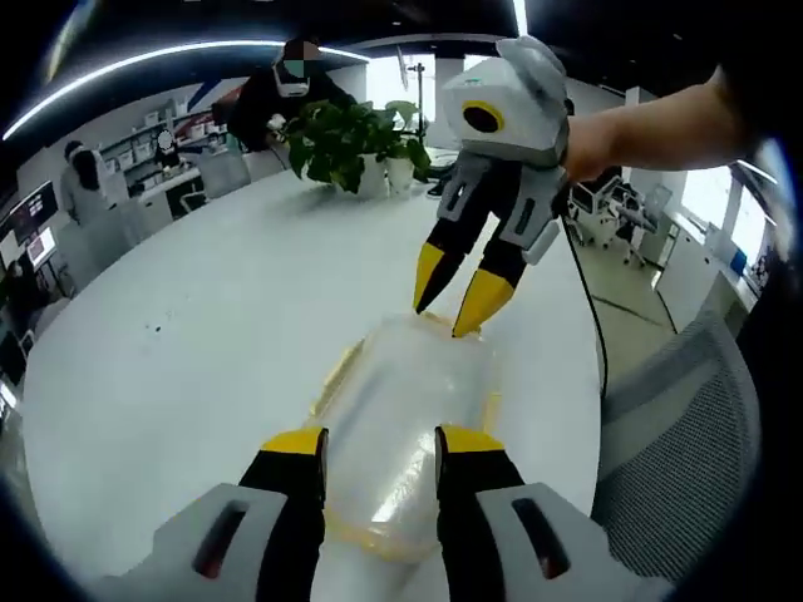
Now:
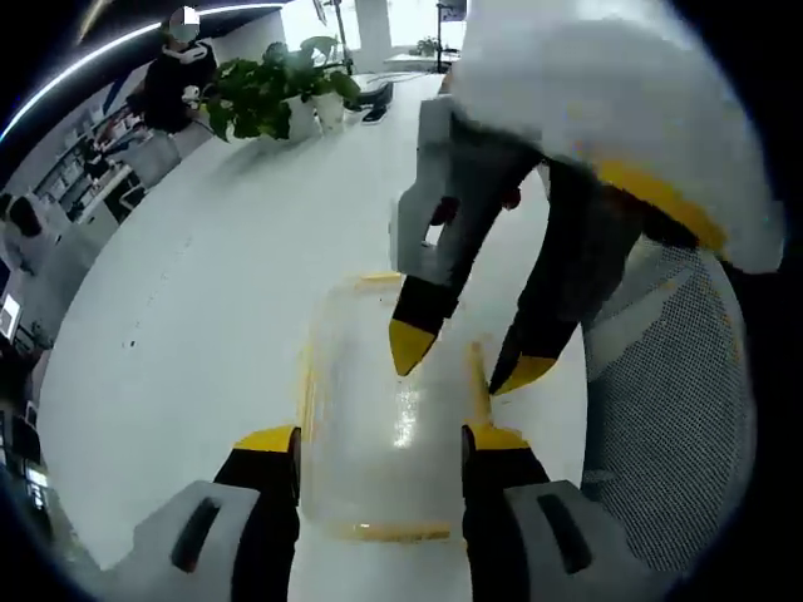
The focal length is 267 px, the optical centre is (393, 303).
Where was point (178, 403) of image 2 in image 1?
[182, 396]
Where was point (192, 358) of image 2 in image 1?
[212, 361]
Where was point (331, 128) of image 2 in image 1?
[398, 193]
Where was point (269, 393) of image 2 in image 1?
[281, 418]
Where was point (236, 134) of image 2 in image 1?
[309, 175]
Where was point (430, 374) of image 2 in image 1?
hidden
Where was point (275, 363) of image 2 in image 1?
[297, 392]
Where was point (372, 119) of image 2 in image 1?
[436, 194]
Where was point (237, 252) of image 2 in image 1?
[286, 281]
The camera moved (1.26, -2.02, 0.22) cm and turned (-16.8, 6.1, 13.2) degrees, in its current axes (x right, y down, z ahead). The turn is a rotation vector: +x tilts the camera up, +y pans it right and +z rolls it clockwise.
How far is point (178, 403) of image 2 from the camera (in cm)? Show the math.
Match in image 1: (182, 396)
Lens distortion: too large to triangulate
Estimated depth: about 21.2 cm
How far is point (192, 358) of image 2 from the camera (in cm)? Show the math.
Match in image 1: (212, 361)
Lens distortion: too large to triangulate
Estimated depth: about 24.4 cm
